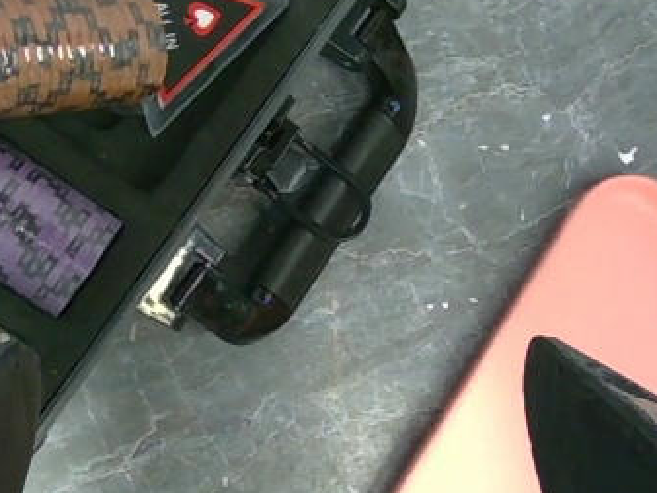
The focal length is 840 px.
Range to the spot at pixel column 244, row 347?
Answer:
I'd estimate 34.9cm.
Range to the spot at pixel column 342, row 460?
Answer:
I'd estimate 35.9cm.
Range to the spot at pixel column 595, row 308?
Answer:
I'd estimate 39.5cm.
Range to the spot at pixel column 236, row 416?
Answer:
I'd estimate 34.7cm.
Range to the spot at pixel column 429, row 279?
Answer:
I'd estimate 37.5cm.
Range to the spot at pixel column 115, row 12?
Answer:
I'd estimate 26.4cm.
